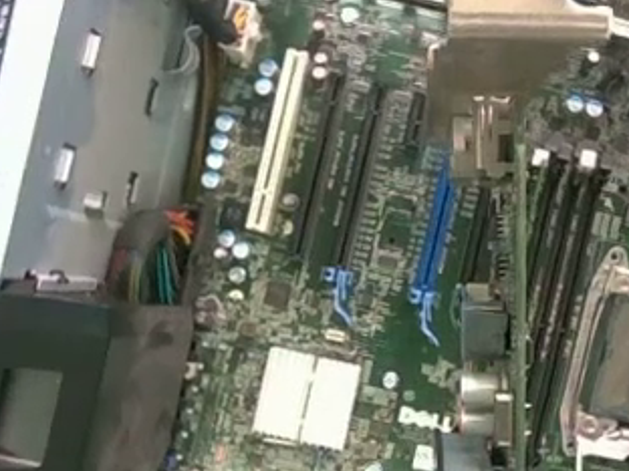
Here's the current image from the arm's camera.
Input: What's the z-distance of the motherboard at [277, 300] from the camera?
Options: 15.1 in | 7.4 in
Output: 15.1 in
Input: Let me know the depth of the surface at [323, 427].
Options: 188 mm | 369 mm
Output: 369 mm
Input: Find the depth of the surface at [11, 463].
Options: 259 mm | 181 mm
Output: 259 mm
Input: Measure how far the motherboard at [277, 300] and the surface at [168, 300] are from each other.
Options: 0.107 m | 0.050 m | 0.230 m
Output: 0.050 m
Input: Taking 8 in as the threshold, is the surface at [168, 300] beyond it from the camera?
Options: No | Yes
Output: Yes
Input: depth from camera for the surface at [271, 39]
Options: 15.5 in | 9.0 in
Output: 15.5 in
